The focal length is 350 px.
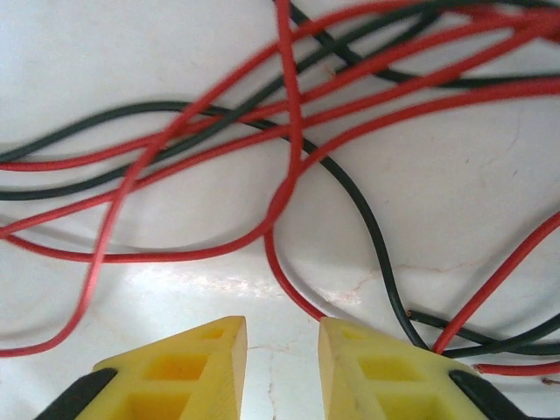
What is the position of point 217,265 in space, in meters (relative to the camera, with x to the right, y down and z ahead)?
(-0.021, 0.019, 0.119)

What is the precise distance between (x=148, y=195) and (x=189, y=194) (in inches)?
0.57

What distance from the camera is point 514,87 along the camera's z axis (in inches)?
3.51

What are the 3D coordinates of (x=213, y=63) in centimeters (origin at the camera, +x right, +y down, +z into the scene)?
(-1.9, -4.3, 10.0)

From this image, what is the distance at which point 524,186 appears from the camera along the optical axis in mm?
99

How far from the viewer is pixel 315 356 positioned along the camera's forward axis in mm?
126

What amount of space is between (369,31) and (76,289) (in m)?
0.134

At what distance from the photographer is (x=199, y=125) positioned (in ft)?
0.336

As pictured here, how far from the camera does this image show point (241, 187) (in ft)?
0.360

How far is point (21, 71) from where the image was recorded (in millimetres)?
107

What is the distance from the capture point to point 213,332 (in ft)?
0.266

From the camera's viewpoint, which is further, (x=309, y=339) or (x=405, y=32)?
(x=309, y=339)

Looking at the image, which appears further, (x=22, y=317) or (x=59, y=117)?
(x=22, y=317)

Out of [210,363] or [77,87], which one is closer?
[210,363]

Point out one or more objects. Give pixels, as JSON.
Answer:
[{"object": "red cable", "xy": [293, 290]}]

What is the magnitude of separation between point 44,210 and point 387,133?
11.9 cm

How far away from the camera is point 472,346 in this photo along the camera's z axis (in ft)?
0.379
